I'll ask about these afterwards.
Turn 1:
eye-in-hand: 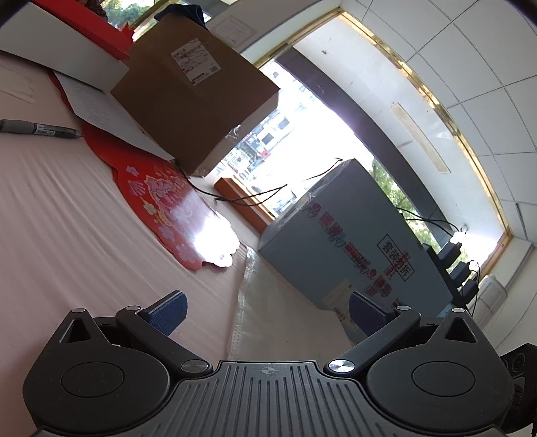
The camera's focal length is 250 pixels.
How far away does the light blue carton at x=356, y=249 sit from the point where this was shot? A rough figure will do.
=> Roughly 516mm
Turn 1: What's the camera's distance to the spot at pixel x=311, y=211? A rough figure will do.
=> Roughly 500mm
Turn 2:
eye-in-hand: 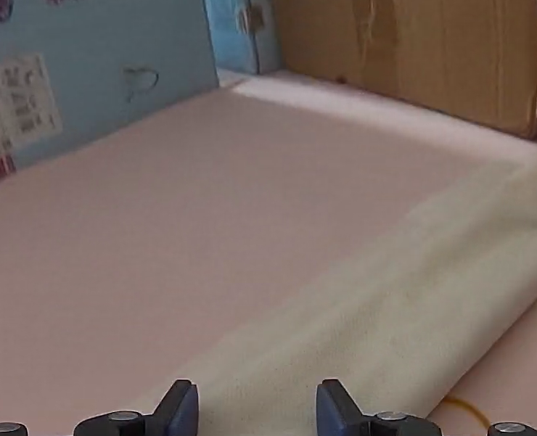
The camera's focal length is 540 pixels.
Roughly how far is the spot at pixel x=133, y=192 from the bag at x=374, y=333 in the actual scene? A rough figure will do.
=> Roughly 222mm
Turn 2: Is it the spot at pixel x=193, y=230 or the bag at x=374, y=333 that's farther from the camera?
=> The spot at pixel x=193, y=230
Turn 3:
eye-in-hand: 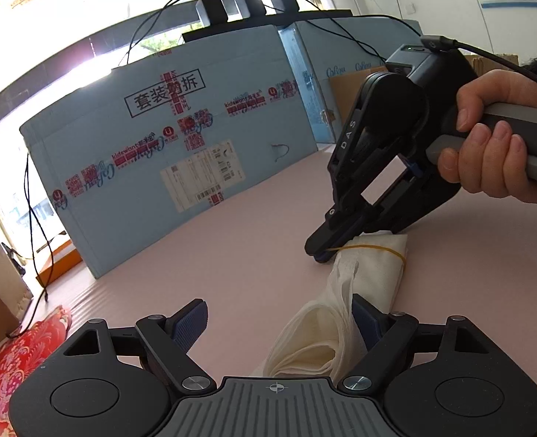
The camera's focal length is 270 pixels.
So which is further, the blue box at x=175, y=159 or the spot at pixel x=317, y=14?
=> The spot at pixel x=317, y=14
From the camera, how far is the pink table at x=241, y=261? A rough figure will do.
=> Roughly 272mm
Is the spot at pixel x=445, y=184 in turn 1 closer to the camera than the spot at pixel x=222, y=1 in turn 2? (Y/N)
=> N
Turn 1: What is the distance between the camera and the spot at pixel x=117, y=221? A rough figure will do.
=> Roughly 187mm
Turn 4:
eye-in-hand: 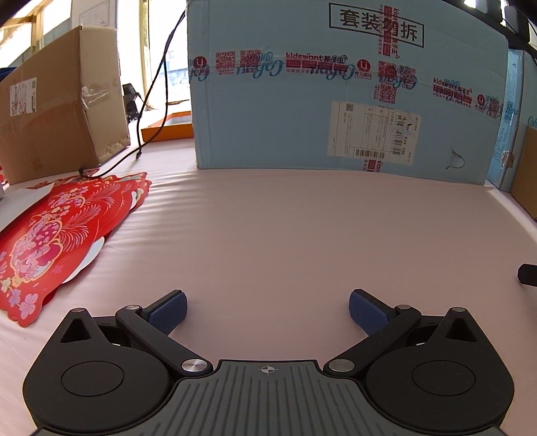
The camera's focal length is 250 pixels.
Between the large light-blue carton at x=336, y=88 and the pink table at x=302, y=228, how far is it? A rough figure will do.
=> Roughly 186mm
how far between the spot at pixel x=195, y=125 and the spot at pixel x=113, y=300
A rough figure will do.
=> Roughly 237mm
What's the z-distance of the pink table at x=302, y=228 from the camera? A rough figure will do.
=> Roughly 221mm
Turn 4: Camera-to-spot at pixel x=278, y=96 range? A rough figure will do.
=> Roughly 273mm
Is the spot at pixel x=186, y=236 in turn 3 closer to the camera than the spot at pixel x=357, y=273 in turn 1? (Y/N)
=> Y
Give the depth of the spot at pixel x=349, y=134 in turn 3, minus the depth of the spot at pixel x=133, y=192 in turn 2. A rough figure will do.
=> -186mm
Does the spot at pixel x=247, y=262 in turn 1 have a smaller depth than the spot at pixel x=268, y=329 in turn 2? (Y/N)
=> N
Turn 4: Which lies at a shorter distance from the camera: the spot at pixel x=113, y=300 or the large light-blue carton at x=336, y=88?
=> The spot at pixel x=113, y=300
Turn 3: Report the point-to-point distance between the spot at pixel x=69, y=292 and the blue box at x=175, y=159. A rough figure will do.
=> Roughly 296mm
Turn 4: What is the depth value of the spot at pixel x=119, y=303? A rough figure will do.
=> Roughly 149mm
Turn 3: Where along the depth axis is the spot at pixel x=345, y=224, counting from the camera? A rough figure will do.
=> Roughly 205mm
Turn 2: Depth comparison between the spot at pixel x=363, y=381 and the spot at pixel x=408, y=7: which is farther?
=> The spot at pixel x=408, y=7
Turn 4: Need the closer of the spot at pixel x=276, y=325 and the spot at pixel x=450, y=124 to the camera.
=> The spot at pixel x=276, y=325
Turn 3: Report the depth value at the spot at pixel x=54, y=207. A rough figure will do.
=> Roughly 319mm
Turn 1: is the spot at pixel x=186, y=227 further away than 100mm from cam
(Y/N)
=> Y
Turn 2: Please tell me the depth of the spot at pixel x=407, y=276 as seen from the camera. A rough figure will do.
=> Roughly 209mm
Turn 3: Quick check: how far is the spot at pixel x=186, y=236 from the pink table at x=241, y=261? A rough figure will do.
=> Roughly 149mm
